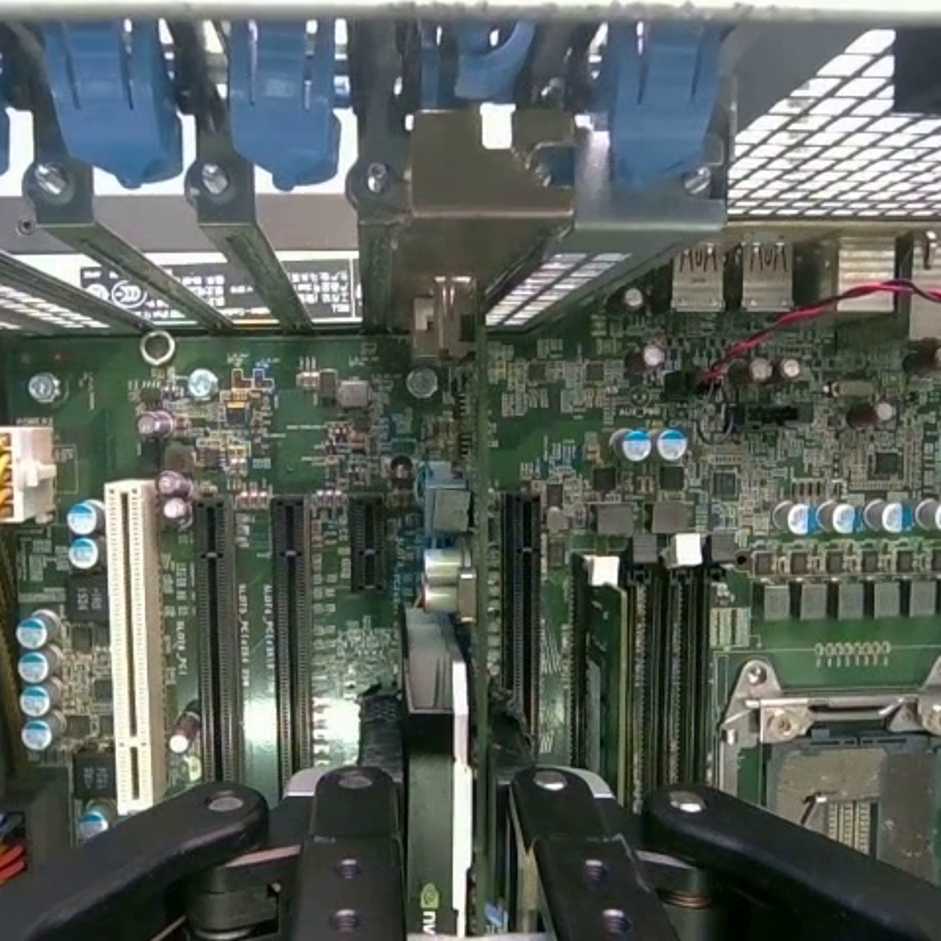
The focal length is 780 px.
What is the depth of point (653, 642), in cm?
21.2
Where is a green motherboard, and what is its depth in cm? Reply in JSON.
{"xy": [710, 451], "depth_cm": 21.0}
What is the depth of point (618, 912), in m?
0.073
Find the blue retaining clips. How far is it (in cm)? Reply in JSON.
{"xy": [281, 97], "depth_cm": 8.3}
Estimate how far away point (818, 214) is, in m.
0.170
